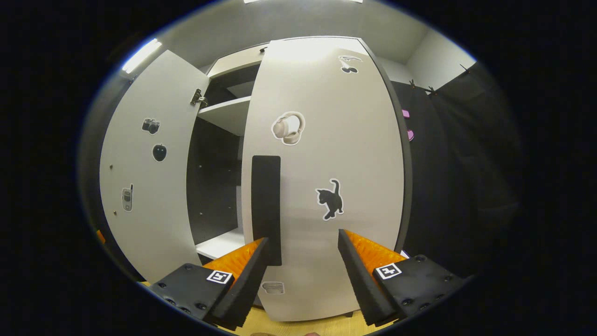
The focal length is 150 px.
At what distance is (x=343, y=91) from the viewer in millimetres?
218

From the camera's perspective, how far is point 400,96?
2.140 ft

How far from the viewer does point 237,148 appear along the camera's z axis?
0.586 m

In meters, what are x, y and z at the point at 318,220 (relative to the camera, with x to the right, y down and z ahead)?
(0.026, 0.075, 0.192)

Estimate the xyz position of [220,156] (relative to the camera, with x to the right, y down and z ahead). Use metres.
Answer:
(-0.282, -0.062, 0.480)

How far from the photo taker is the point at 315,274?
0.183 m

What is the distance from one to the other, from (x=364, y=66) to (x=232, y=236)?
0.707 metres

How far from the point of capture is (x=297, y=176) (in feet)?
0.664

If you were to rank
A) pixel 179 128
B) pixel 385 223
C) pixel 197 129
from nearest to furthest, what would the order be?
pixel 385 223 < pixel 179 128 < pixel 197 129

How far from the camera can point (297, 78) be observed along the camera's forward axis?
0.756ft

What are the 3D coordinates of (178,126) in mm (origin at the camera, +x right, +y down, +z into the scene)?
(-307, -130, 270)

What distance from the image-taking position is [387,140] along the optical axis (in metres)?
0.200

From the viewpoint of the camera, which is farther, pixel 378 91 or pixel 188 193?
pixel 188 193

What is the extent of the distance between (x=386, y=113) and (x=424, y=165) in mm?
659

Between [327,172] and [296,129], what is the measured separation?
0.084 m

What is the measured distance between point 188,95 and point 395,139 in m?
0.500

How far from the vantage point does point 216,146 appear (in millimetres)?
455

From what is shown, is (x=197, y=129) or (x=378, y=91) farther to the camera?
(x=197, y=129)

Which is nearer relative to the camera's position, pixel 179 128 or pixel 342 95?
pixel 342 95

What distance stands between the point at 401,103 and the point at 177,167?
109.7 centimetres

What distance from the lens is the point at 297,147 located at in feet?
0.684

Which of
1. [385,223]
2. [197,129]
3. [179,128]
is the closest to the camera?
[385,223]

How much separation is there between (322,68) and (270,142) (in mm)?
210
